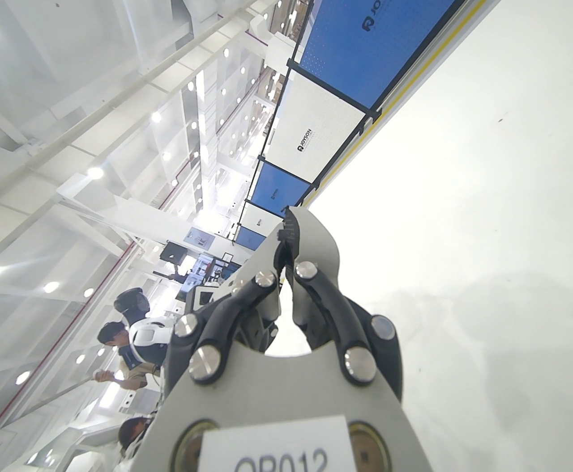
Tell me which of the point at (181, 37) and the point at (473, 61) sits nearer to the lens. The point at (473, 61).
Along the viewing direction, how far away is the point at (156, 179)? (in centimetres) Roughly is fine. 445 cm.
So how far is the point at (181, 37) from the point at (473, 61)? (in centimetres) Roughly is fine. 514 cm.
